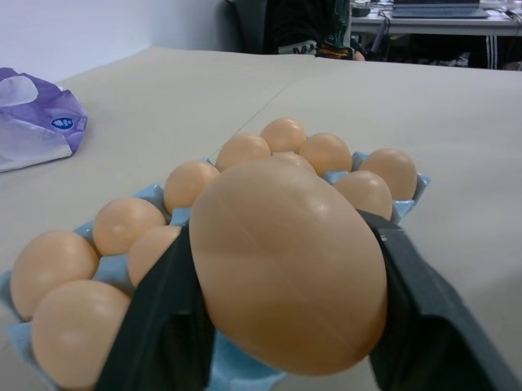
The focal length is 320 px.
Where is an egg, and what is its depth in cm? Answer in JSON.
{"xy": [290, 270], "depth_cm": 6.1}
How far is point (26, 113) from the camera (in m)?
0.307
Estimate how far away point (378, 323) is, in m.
0.063
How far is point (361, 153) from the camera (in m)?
0.233
